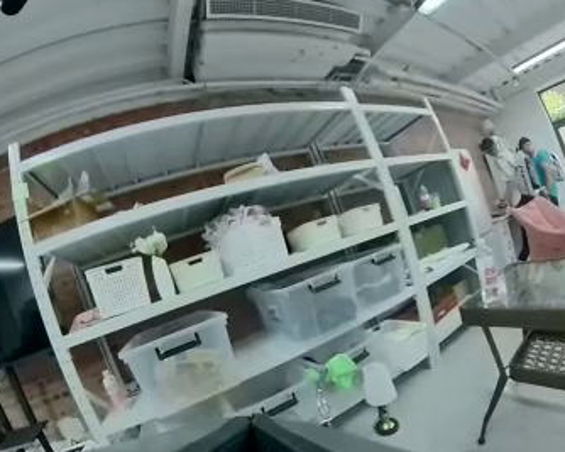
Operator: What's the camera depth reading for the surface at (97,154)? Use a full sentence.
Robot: From the viewpoint of this photo, the surface at (97,154) is 113 cm away.
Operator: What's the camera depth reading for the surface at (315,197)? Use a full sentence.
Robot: From the viewpoint of this photo, the surface at (315,197) is 217 cm away.
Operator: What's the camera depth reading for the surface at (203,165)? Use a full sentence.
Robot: From the viewpoint of this photo, the surface at (203,165) is 185 cm away.
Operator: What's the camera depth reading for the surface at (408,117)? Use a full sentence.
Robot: From the viewpoint of this photo, the surface at (408,117) is 218 cm away.
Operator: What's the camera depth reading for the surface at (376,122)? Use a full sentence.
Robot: From the viewpoint of this photo, the surface at (376,122) is 212 cm away.
